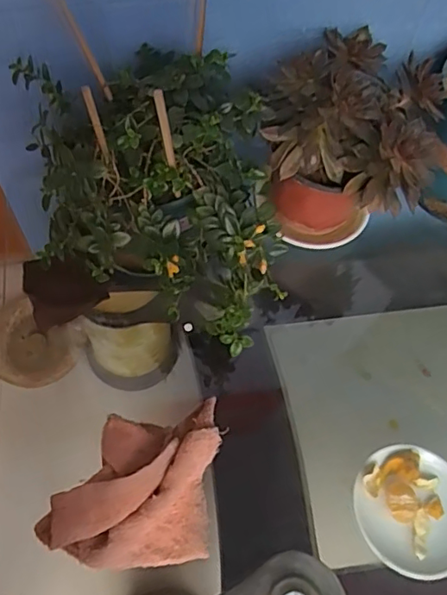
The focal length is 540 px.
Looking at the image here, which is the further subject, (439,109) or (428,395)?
(428,395)

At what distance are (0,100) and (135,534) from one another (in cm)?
54.7

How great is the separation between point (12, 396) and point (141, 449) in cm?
58.2

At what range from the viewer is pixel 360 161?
23.87 inches

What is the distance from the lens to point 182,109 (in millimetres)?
532

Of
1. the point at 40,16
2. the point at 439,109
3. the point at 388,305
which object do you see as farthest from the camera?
the point at 388,305

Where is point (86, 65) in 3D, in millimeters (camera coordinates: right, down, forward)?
(-171, -292, 642)

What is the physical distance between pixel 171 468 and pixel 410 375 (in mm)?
489

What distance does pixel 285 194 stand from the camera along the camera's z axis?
0.689 m

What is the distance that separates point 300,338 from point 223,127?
0.451m

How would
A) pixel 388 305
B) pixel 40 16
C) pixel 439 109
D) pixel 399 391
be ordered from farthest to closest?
pixel 388 305 > pixel 399 391 > pixel 439 109 > pixel 40 16

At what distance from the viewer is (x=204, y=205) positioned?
0.539 m

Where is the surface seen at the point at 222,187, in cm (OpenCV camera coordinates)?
(-0.2, -11.5, 55.3)

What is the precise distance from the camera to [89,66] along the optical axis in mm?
644

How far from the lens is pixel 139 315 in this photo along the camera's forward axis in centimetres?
85.5

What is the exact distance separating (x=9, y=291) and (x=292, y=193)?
0.781m

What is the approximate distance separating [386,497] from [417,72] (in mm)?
571

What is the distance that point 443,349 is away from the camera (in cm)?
93.9

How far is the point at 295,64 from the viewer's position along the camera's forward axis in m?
0.589

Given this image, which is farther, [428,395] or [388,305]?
[388,305]

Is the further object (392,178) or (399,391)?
(399,391)

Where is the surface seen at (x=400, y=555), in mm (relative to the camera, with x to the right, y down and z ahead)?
(236, 345, 776)

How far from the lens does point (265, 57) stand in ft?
2.283
